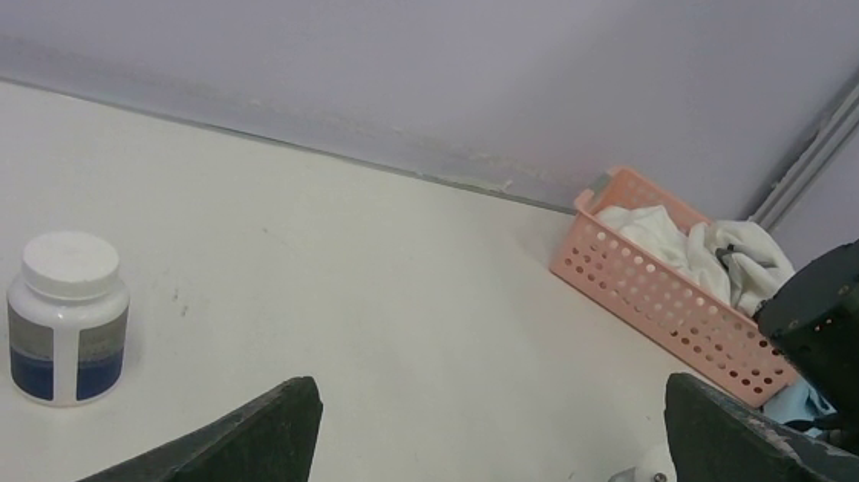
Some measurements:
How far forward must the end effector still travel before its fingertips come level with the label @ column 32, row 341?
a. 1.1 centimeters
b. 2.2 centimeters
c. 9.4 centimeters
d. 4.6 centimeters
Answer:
c
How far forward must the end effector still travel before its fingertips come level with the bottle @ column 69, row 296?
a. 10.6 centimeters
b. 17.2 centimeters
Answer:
a
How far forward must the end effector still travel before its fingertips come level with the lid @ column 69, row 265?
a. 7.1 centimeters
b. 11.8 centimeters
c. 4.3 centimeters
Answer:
b
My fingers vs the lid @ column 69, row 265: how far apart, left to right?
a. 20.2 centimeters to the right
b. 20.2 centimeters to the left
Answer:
b
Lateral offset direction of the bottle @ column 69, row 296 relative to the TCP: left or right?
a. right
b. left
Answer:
b
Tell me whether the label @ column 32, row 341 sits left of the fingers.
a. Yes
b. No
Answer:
a
